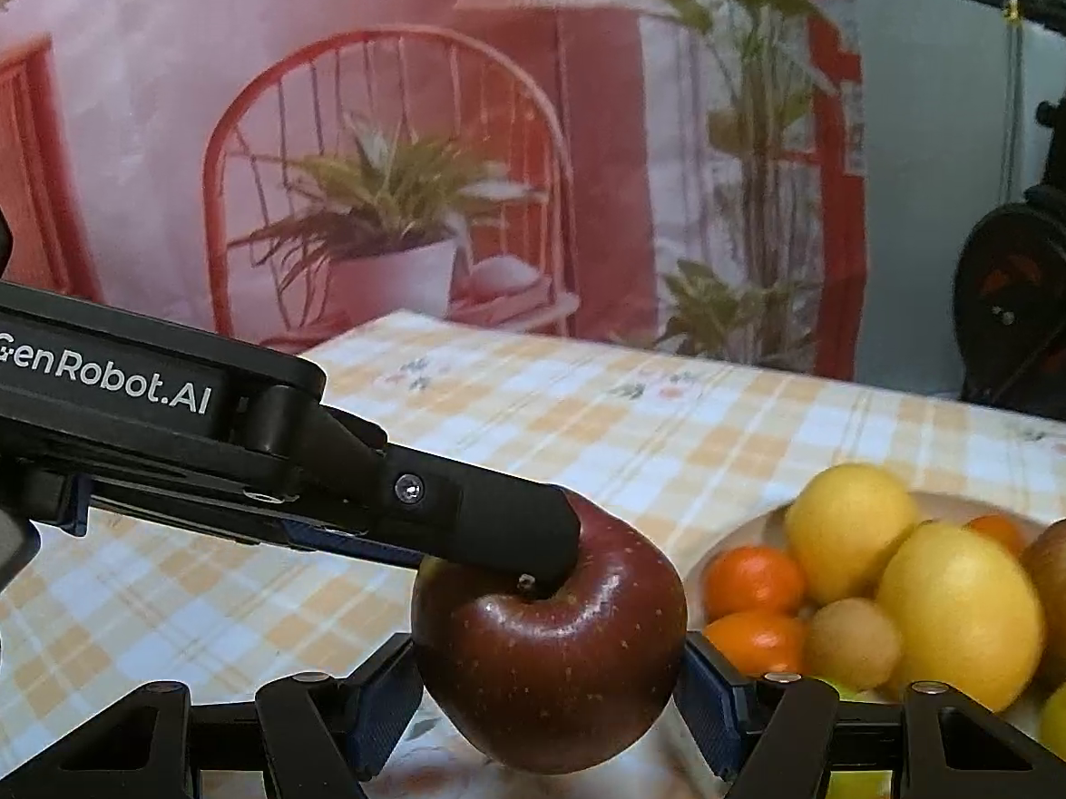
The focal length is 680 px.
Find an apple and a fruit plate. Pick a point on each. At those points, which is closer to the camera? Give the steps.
Apple: at (551, 685), depth ~ 11.6 cm
Fruit plate: at (767, 521), depth ~ 26.4 cm
Compare the depths: 11.6 < 26.4
Answer: apple
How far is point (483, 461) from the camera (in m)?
0.380
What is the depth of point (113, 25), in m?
0.444
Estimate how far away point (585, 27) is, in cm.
63.7
